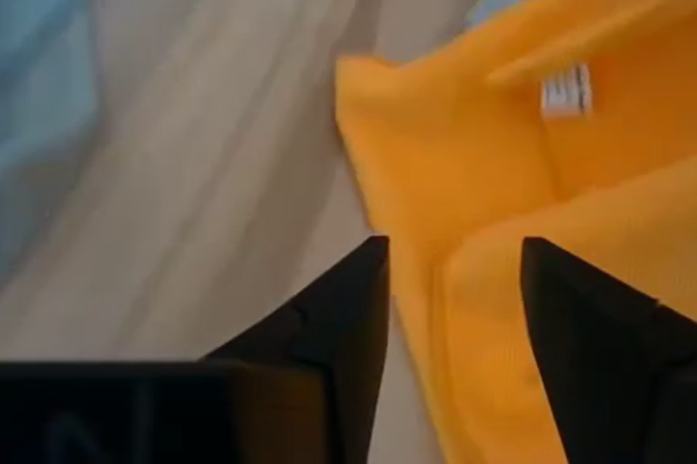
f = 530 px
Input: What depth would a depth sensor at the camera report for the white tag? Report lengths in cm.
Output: 24.1 cm
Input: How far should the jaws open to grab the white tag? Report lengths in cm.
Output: 2.2 cm
